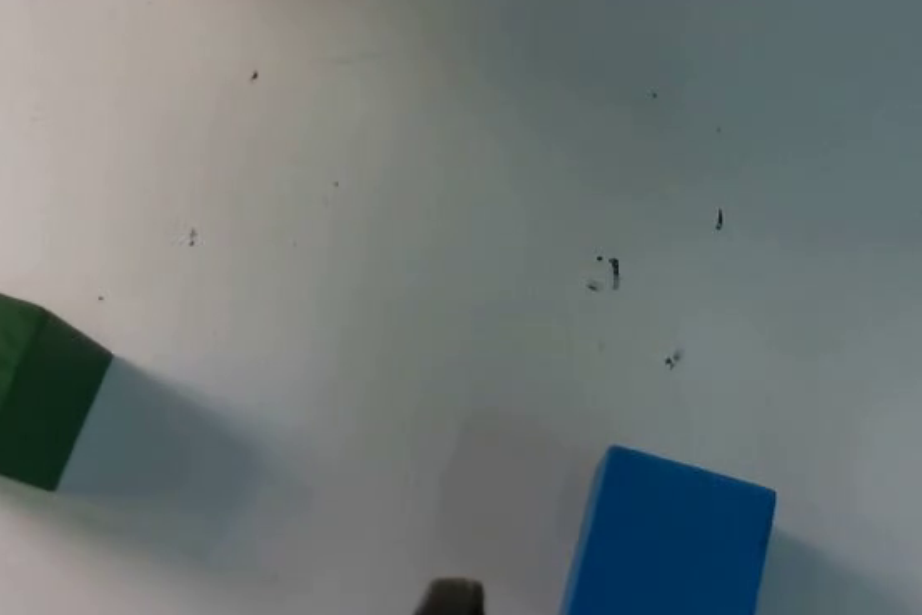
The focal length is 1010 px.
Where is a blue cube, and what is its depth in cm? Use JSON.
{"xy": [671, 555], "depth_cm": 27.8}
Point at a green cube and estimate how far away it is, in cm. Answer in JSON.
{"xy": [42, 390], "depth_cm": 30.4}
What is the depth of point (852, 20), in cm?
37.8
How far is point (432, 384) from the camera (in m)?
0.341
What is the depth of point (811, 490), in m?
0.332
